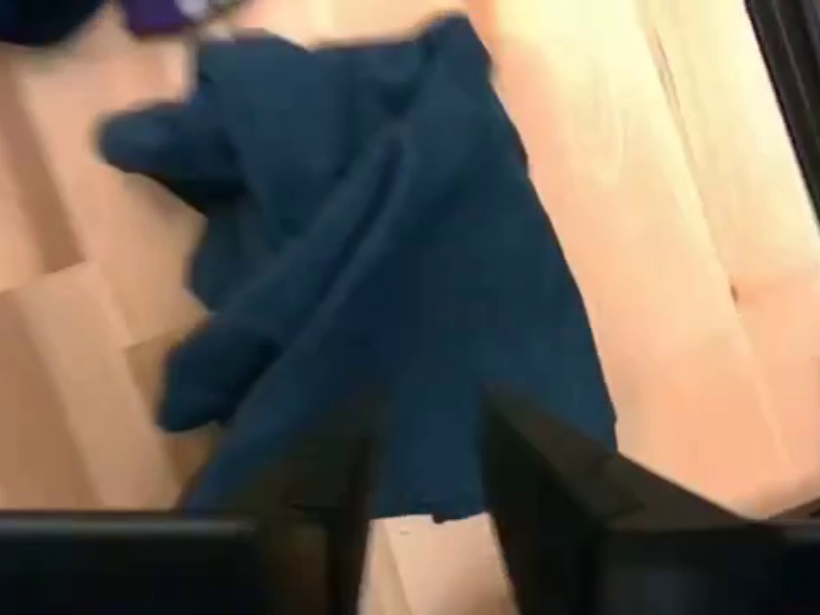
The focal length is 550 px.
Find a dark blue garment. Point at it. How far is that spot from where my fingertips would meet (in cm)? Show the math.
Where the fingertips would meet: pixel (427, 409), depth ≈ 11.0 cm
Dark blue garment: pixel (381, 279), depth ≈ 22.5 cm
Ahead = object depth - fingertip depth = 22.5 - 11.0 = 11.5 cm
Right of the fingertips ≈ -0.8 cm
Down from the fingertips ≈ -3.2 cm
Total distance = √(ahead² + right² + down²) = √(11.5² + (-0.8)² + (-3.2)²) = 12.0 cm
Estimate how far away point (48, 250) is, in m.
0.258
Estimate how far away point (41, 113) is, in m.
0.256
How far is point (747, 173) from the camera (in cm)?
29.4
